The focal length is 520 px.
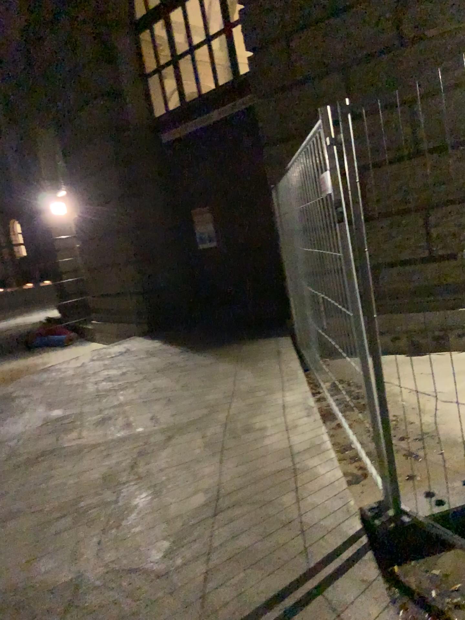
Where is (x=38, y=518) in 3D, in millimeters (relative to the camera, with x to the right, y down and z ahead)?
(-1098, 1226, 2945)

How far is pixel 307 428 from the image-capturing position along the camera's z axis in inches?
138

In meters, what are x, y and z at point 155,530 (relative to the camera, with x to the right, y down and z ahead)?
(-0.39, 1.15, 2.62)

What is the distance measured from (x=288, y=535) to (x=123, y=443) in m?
1.73

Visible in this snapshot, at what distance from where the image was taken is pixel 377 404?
231 cm

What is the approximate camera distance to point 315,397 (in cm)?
400

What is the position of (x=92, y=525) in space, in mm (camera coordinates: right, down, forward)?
(-746, 1191, 2766)

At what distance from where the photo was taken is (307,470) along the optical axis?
295cm

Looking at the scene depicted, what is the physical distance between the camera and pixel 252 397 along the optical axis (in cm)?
426

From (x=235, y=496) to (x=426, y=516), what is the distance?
3.33ft

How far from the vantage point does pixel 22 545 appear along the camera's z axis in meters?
2.71

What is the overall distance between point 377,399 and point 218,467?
125cm

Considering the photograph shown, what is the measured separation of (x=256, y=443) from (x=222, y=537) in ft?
3.21

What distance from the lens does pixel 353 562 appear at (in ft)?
7.07

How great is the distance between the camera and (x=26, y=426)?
14.8ft

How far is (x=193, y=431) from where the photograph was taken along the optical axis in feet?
12.3
